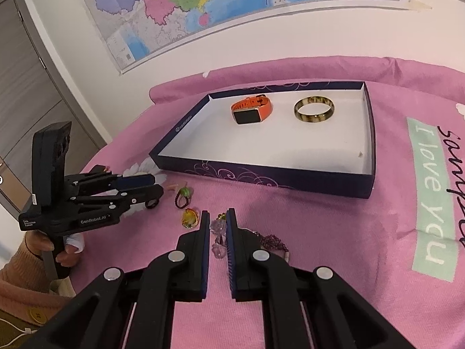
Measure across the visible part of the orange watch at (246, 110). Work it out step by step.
Actual size: about 6.3 cm
Opposite edges: (232, 113), (272, 106)
Apparent size = sqrt((272 - 232)^2 + (113 - 106)^2) = 41 px
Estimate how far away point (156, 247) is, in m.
0.210
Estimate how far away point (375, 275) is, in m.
0.101
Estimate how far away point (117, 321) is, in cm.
4.6
